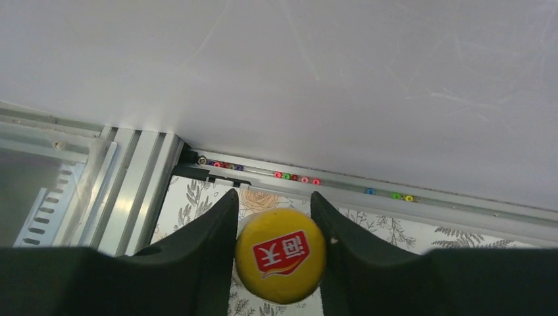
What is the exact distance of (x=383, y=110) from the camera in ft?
0.617

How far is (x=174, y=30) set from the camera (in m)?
0.154

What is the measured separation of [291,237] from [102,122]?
12.52 inches

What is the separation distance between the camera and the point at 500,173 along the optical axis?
9.56 inches

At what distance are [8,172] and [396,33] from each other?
0.415 meters

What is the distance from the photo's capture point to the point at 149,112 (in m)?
0.272

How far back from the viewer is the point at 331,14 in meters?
0.124

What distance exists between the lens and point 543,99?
14.7 centimetres

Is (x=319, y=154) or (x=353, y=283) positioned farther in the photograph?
(x=319, y=154)

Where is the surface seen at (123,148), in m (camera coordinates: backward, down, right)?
(-0.321, -0.014, -0.179)

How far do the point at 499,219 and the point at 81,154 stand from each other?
1.526 ft

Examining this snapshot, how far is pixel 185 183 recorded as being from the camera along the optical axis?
0.998 feet

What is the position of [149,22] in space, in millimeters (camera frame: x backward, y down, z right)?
(-152, -75, -71)

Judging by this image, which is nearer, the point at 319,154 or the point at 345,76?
the point at 345,76

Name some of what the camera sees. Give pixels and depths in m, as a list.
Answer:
- yellow bottle cap (281, 255): 0.093 m

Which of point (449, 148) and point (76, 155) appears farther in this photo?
point (76, 155)

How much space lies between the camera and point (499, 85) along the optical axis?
0.473 ft

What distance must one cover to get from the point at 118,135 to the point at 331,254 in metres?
0.322
